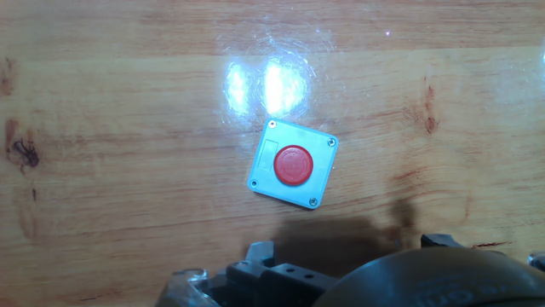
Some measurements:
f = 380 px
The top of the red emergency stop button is 88 mm above the tabletop.
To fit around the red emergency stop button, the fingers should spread 34 mm.
